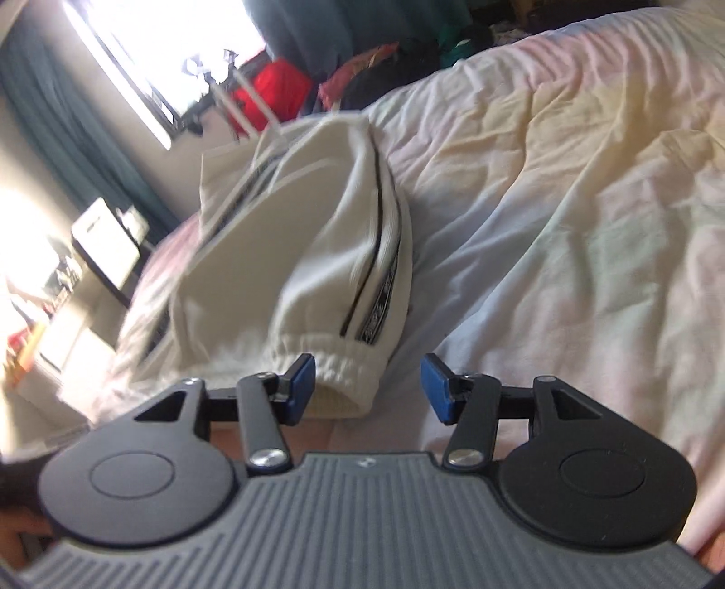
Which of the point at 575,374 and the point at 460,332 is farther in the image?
the point at 460,332

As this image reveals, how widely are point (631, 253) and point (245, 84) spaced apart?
1346 millimetres

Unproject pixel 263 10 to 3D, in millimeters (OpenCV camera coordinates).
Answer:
(-474, -1214, 1092)

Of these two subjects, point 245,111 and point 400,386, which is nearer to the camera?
point 400,386

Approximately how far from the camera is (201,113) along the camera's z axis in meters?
1.45

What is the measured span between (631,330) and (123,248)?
174.1cm

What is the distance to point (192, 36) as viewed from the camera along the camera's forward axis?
123.7cm

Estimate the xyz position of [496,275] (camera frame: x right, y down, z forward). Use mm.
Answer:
(91, -4, 230)

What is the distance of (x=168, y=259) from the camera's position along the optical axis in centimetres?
64.0

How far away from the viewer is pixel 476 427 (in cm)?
6.6

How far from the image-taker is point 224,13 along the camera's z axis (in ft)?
3.88

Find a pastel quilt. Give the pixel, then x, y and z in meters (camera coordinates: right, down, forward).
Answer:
(566, 204), at (0.157, -0.061, 0.232)

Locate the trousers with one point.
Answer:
(290, 253)

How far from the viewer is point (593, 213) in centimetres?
21.4

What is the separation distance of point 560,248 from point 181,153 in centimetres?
191.9

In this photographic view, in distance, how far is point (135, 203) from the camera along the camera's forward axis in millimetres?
1599

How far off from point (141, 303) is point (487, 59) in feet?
2.78

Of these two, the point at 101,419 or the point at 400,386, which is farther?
the point at 101,419

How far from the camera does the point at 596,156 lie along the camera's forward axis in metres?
0.24
